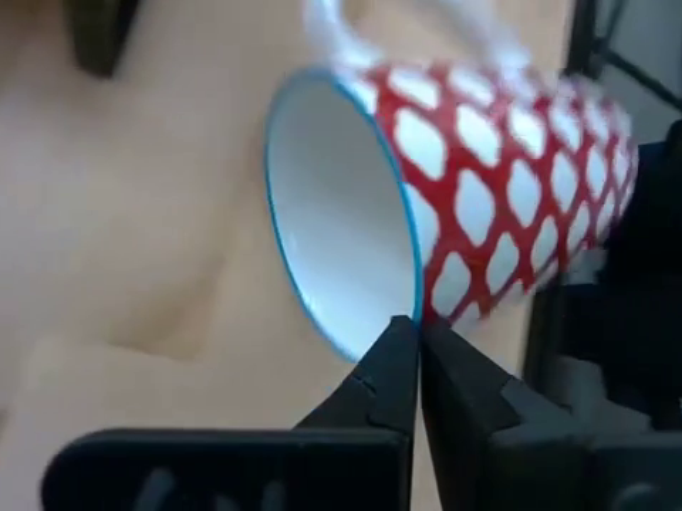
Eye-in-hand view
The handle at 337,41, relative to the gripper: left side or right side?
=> left
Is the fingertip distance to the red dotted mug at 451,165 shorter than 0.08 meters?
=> Yes.
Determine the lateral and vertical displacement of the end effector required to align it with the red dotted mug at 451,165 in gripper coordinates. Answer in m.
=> right: 0.01; up: 0.04
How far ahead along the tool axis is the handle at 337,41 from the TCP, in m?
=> 0.11
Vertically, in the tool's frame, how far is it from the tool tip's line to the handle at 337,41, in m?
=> up: 0.07
